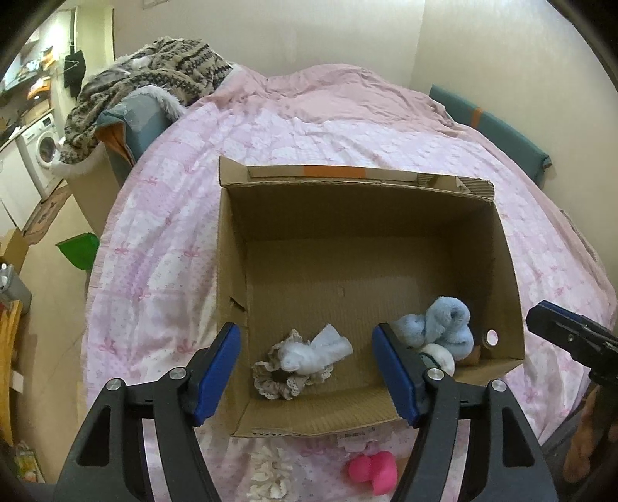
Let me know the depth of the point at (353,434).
0.179 meters

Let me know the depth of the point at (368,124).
0.789 meters

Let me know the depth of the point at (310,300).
0.255 meters

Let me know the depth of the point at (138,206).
0.289 meters

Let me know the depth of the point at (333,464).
0.167 meters

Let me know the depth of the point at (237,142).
0.495 meters

